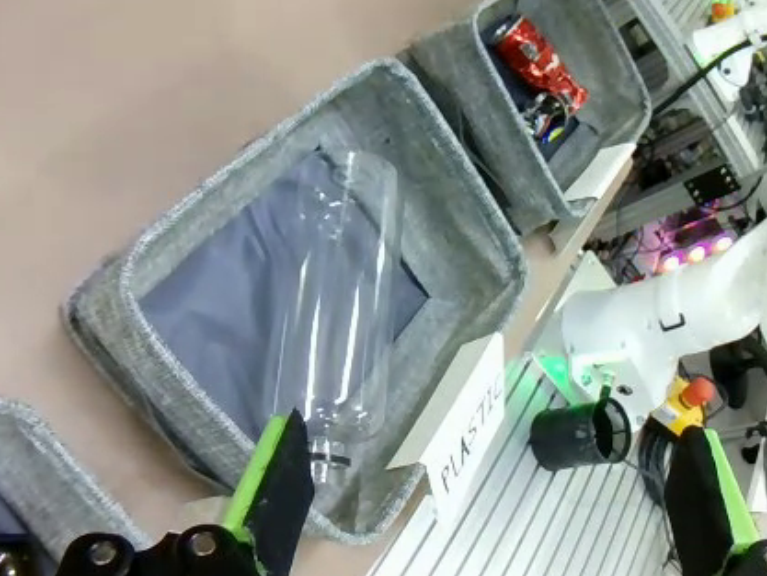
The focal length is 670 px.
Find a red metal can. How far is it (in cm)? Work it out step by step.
Position in the image: (517, 43)
Endpoints: (500, 25), (580, 106)
Size in pixels = √((580 - 500)² + (106 - 25)²) = 114 px
Real size ≈ 13.5 cm
Depth = focal length · real size / size in pixels = 670 · 13.5 / 114 = 79.3 cm
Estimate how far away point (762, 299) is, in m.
0.697
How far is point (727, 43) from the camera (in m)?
1.711
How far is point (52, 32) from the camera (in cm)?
40.9
